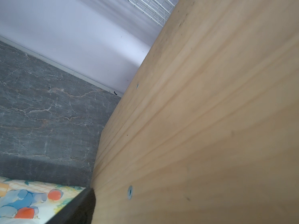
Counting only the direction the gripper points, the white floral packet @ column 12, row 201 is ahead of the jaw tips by 5 centimetres.
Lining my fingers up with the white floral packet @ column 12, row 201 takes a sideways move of 18 centimetres left.
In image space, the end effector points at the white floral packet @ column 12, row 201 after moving down.
